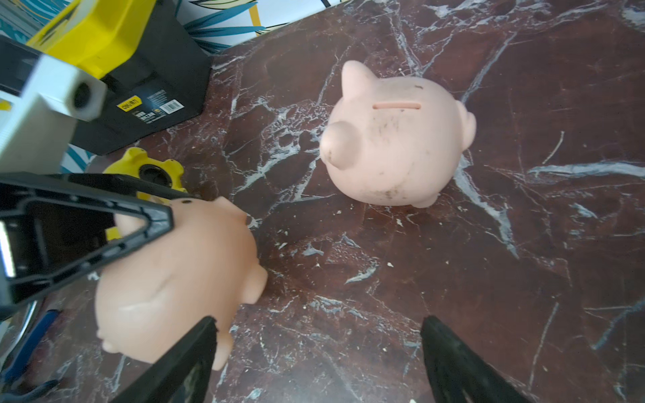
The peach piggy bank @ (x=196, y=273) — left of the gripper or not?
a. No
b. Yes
b. Yes
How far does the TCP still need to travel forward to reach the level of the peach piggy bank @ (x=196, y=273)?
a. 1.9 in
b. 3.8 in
a. 1.9 in
